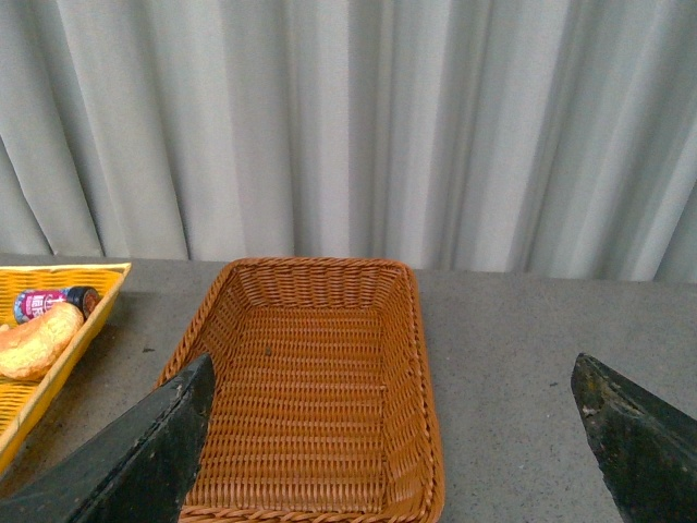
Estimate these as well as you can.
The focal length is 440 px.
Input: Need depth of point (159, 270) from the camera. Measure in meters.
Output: 0.681 meters
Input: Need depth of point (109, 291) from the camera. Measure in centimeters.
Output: 52.3 centimeters
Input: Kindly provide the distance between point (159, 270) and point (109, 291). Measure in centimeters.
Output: 16.1 centimeters
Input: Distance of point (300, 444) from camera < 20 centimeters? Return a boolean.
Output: false
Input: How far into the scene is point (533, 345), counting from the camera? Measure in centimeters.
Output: 53.1 centimeters
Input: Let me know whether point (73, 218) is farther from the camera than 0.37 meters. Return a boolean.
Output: true
